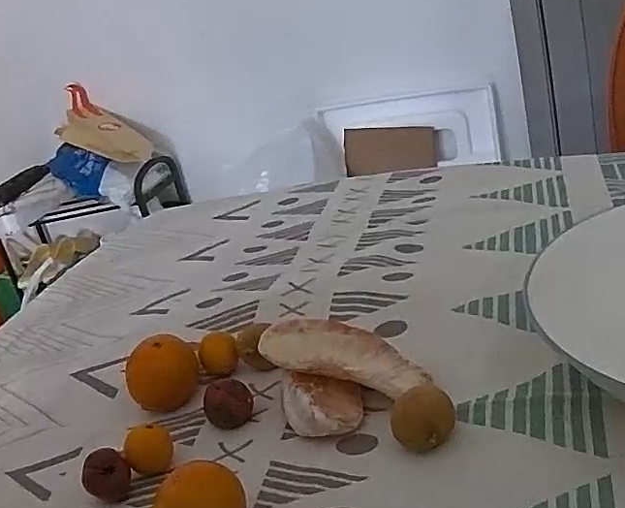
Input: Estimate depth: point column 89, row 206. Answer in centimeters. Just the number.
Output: 200.2
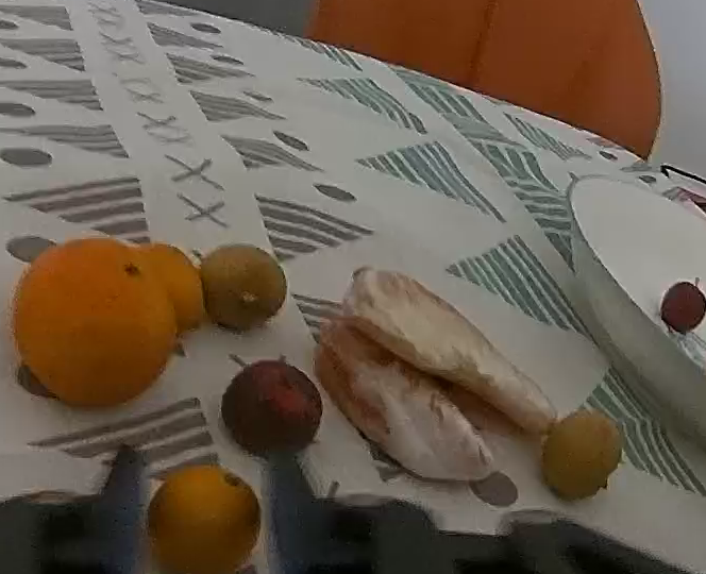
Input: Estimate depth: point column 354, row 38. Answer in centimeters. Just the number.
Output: 69.8
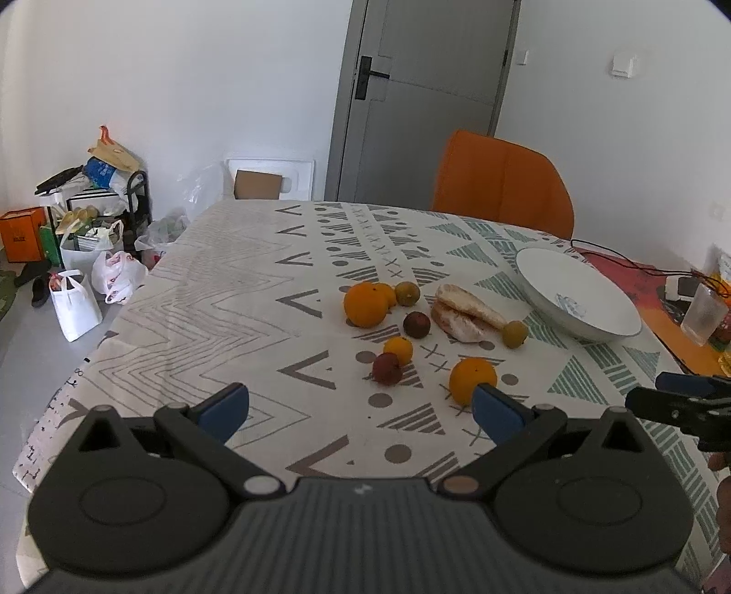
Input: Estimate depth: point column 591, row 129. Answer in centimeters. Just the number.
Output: 95.5
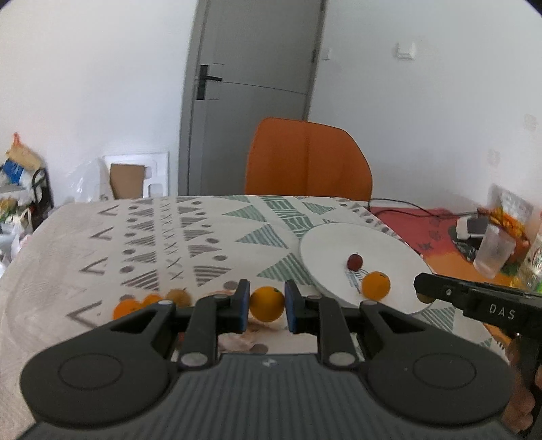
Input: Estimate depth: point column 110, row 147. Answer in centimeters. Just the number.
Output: 133.9
